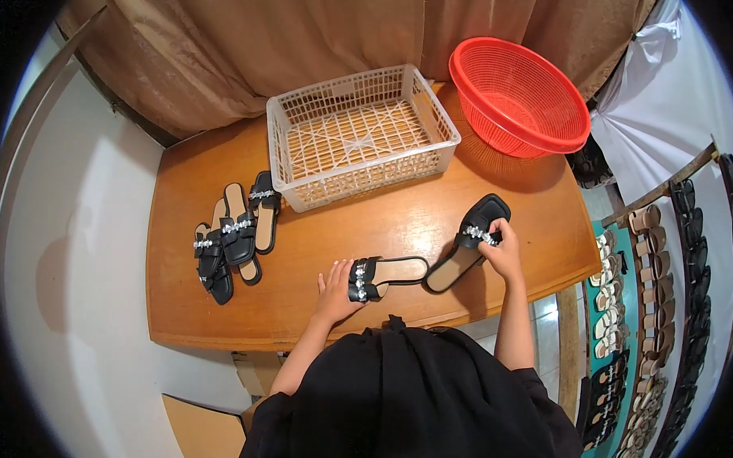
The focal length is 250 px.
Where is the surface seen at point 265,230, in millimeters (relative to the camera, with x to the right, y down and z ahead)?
(-262, 4, 606)

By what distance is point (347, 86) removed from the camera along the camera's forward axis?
62.4 centimetres

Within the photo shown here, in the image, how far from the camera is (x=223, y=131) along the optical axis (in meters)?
0.754

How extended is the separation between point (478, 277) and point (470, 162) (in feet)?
1.070

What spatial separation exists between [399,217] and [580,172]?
5.299ft

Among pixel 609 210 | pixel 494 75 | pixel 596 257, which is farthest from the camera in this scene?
pixel 609 210

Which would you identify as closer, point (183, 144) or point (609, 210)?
point (183, 144)

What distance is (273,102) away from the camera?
58.2 centimetres

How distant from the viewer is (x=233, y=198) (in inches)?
24.34

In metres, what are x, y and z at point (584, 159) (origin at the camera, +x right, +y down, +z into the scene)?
(1.529, -0.485, 1.174)

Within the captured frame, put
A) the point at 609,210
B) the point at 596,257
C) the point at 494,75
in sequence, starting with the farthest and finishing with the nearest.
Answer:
1. the point at 609,210
2. the point at 494,75
3. the point at 596,257

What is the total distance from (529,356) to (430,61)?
0.862 m

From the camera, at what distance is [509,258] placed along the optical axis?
382 millimetres

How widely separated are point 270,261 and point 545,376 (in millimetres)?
1609

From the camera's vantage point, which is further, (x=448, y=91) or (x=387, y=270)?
(x=448, y=91)

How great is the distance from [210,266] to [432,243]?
58.9cm

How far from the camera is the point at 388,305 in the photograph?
0.562 metres

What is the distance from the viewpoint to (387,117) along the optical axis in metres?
0.702

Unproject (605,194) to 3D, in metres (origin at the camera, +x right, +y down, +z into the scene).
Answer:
(1.886, -0.262, 1.250)

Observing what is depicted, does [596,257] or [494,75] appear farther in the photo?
[494,75]

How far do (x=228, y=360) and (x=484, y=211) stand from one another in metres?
1.351

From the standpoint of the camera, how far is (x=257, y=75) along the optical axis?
0.551m

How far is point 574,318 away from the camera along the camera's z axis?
37.04 inches
